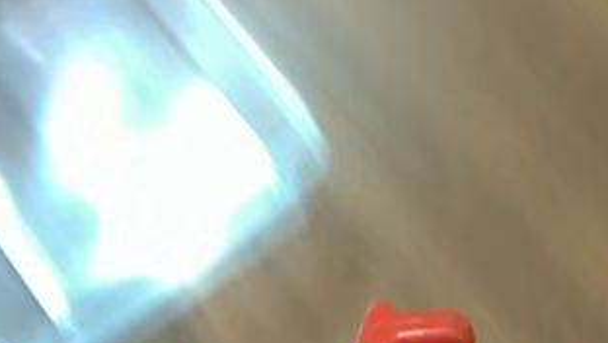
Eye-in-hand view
> If I'm looking through this camera, how far away is the spot at pixel (178, 45), in inches? Answer in JSON.
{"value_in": 17.0}
> Can you tell how far the spot at pixel (495, 219) is from the camera, in inches? Answer in JSON.
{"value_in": 15.2}
> Can you tell how far the spot at pixel (92, 71) is from the camera, in inches? Answer in JSON.
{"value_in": 16.8}
> distance from camera to the spot at pixel (135, 211), in inches? Answer in JSON.
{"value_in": 15.5}
> The spot at pixel (75, 256) — depth, in inches? Answer in JSON.
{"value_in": 15.2}
